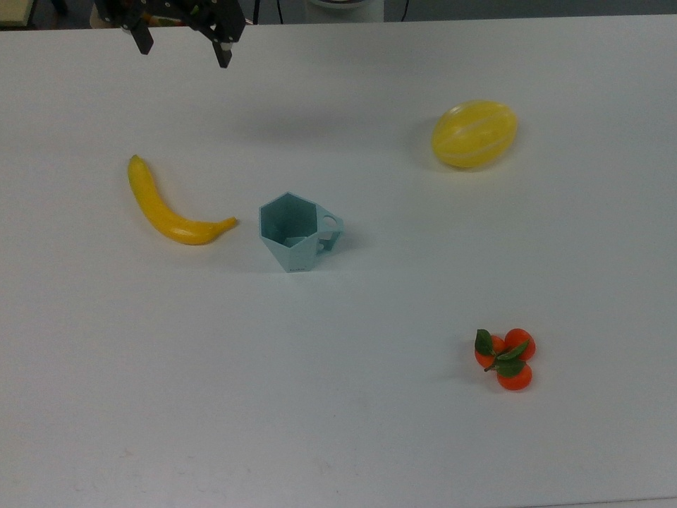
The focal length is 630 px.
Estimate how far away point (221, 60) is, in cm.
68.6
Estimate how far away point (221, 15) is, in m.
0.625
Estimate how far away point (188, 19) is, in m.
0.632
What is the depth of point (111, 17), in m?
0.662
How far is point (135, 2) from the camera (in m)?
0.623
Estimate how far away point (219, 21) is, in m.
0.632
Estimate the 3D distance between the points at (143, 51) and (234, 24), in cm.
12.2
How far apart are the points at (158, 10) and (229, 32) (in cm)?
7.4
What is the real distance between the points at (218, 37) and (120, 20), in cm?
11.2
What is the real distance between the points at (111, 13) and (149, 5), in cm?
5.2
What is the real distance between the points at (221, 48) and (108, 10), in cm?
11.8
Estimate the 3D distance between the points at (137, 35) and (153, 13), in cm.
5.1
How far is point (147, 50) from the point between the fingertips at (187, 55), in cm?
4.4
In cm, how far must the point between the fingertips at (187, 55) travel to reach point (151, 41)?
4.5
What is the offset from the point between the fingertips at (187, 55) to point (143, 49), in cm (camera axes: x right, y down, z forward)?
-4.5, -0.4, -1.1
